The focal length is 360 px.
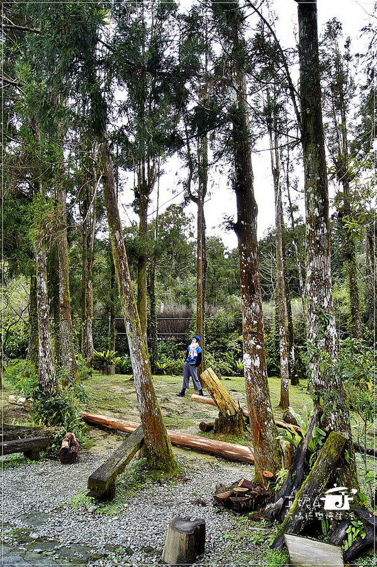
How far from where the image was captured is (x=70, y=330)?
8.05 metres

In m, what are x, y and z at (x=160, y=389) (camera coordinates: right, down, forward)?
(-0.84, 3.20, 10.74)

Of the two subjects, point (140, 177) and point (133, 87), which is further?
point (140, 177)

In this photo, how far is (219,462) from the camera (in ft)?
18.9

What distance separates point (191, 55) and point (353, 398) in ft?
13.4

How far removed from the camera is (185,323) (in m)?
17.3

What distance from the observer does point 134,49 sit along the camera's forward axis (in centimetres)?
400

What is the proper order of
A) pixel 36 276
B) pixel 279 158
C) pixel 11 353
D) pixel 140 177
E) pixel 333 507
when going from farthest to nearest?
pixel 11 353 > pixel 140 177 > pixel 279 158 > pixel 36 276 > pixel 333 507

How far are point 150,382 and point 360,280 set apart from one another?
948 cm

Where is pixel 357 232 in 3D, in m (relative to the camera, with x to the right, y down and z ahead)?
(2.51, -0.75, 5.28)

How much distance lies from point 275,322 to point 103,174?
11591 mm

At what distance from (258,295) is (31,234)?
403 centimetres

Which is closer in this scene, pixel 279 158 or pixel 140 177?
pixel 279 158

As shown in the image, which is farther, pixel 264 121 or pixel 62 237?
pixel 62 237

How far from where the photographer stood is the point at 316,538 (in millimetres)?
2762

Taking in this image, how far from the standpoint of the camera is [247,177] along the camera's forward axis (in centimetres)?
471

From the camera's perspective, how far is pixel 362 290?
13008mm

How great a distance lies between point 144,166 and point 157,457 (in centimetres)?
885

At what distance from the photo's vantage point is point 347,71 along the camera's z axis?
7195 millimetres

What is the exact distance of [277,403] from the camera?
941 centimetres

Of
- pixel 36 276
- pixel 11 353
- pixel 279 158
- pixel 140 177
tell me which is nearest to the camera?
pixel 36 276

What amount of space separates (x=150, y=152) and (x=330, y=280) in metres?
2.72

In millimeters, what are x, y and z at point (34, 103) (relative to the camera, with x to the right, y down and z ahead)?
(-1940, -2269, 4480)
